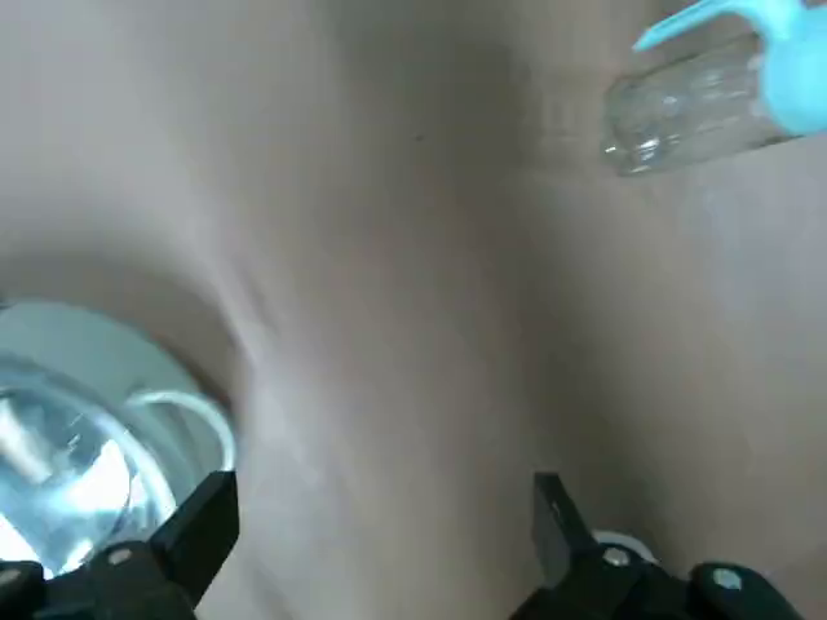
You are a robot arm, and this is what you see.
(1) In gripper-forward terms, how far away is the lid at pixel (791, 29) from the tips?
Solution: About 0.132 m, forward only.
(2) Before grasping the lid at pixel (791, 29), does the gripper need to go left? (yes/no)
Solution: No
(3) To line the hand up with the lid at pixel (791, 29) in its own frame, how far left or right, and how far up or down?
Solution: You'd move 0.202 m right and 0.186 m up.
